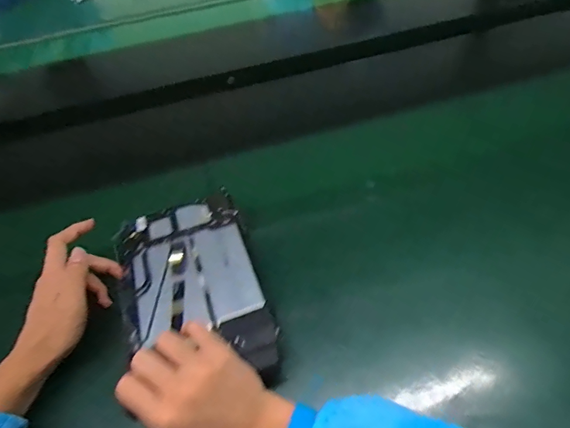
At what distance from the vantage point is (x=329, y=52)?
0.843 m

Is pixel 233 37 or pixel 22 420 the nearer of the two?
pixel 22 420

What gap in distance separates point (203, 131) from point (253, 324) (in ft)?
1.470

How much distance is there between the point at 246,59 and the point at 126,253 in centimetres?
69.5

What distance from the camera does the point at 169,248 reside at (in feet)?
1.608

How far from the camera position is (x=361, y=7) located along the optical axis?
133.9 cm

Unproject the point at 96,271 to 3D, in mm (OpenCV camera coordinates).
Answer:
(-224, 69, 477)

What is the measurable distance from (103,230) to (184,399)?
275 mm

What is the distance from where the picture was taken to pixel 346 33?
1418 millimetres

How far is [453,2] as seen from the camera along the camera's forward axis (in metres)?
1.305

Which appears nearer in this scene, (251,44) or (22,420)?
(22,420)

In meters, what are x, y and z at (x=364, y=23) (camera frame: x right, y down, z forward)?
(0.274, -0.657, 1.387)

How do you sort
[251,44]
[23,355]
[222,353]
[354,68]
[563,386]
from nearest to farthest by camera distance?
1. [222,353]
2. [23,355]
3. [563,386]
4. [354,68]
5. [251,44]

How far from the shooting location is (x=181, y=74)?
34.09 inches

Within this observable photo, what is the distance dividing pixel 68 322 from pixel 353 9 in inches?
51.25

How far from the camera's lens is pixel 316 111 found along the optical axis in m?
0.908

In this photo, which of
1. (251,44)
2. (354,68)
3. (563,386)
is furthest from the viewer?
(251,44)

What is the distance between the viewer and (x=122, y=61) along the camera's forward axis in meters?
0.715

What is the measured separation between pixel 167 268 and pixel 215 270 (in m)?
0.058

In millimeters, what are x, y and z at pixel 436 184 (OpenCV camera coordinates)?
(245, -48, 646)

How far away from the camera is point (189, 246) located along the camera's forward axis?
19.33 inches

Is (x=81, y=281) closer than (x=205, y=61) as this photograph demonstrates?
Yes

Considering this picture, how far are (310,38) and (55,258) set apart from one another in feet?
3.669
